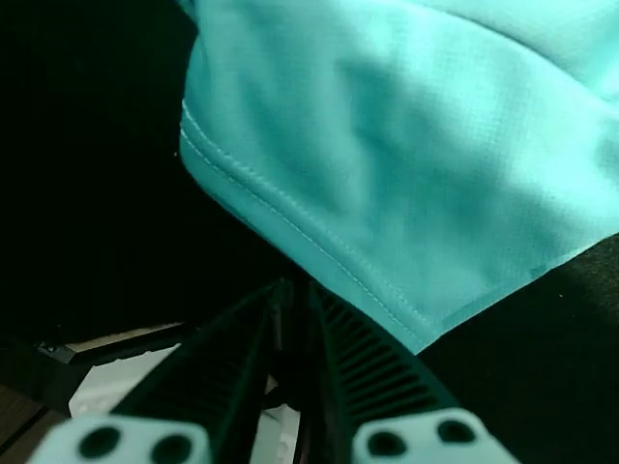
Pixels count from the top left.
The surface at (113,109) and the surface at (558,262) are 6 inches apart.
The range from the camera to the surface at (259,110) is 5 inches.
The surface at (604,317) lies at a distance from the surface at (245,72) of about 6 inches.
